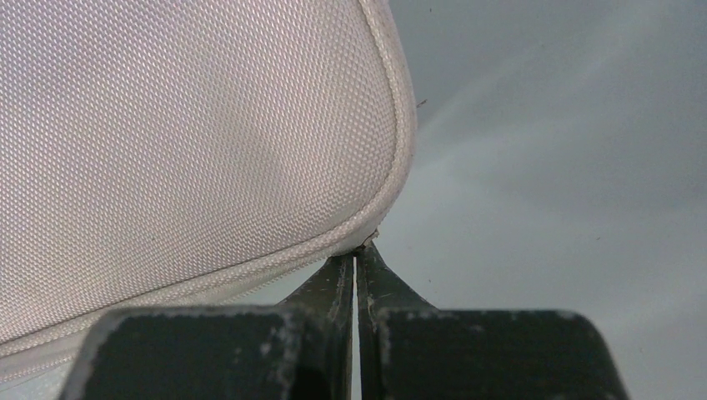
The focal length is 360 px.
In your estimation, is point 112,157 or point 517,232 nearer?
point 112,157

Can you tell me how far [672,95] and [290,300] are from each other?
0.700ft

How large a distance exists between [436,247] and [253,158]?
0.127m

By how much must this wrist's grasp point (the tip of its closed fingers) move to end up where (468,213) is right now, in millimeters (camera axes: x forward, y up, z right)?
(51, 10, 63)

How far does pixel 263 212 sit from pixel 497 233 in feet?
0.457

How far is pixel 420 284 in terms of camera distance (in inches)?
8.39

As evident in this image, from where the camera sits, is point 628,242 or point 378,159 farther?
point 628,242

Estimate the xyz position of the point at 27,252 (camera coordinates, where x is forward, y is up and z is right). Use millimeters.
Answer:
(124, -18, -115)

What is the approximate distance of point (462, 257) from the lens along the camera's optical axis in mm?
207

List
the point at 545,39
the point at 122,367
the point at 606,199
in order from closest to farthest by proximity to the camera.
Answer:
the point at 122,367 → the point at 545,39 → the point at 606,199

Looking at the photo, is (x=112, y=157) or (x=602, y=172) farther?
(x=602, y=172)

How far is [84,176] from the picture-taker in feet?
0.396

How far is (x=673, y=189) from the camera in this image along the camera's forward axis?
192mm

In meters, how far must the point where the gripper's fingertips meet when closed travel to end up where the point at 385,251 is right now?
0.062

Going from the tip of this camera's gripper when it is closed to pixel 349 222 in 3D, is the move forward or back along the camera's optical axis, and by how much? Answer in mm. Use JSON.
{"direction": "back", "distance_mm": 34}

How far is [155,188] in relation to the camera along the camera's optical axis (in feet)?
0.403

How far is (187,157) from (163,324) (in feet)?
0.325

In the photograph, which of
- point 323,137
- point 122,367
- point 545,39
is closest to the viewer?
point 122,367

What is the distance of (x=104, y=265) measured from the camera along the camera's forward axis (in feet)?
0.419

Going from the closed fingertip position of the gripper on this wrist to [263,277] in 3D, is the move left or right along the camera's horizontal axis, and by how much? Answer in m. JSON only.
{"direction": "left", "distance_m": 0.032}

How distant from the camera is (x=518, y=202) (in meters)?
0.197

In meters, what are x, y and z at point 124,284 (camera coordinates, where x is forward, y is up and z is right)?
(0.131, -0.030, -0.085)

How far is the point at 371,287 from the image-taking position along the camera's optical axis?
9.0 centimetres

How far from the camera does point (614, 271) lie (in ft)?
0.676

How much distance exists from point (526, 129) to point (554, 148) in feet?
0.062

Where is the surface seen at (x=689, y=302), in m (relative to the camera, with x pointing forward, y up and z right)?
(0.210, -0.059, 0.196)
